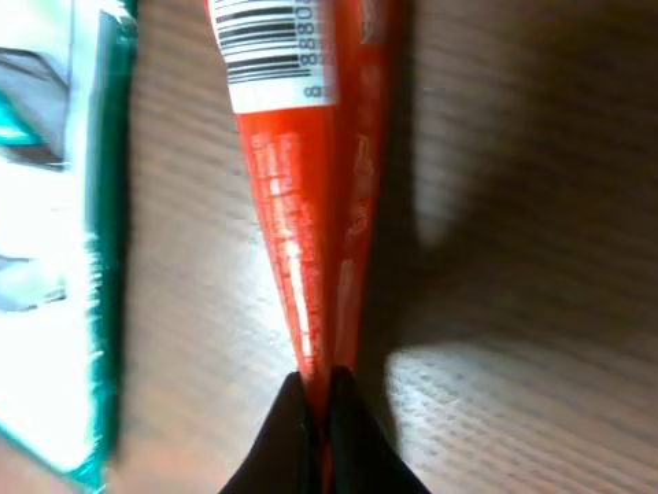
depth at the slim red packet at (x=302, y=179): 6.8 cm
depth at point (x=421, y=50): 7.4 cm
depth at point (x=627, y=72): 6.7 cm
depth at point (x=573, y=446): 9.4 cm
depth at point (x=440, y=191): 8.3 cm
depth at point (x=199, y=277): 11.0 cm
